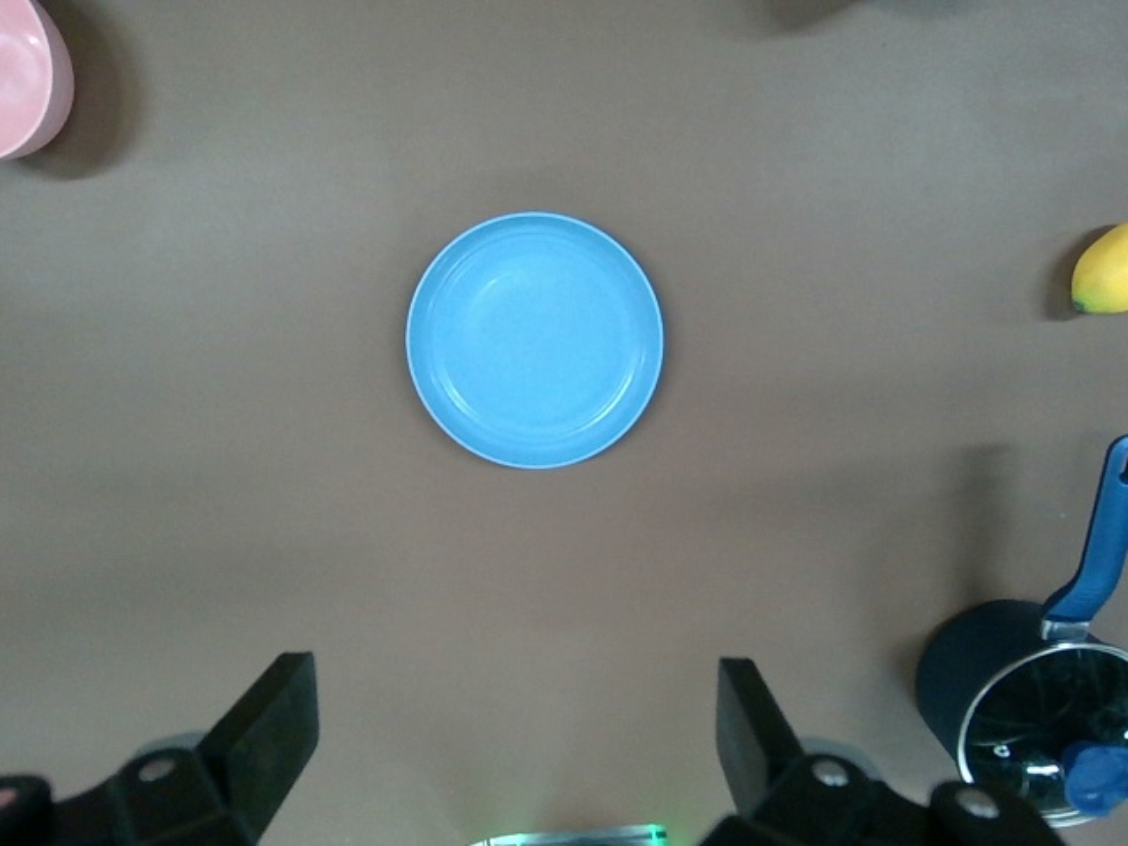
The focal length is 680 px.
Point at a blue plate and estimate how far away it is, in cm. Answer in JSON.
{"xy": [534, 318], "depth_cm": 54.3}
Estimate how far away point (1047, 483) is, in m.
0.58
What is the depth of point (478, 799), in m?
0.65
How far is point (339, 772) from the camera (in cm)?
64.6
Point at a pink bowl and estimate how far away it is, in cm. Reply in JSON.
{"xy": [37, 78], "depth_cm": 49.8}
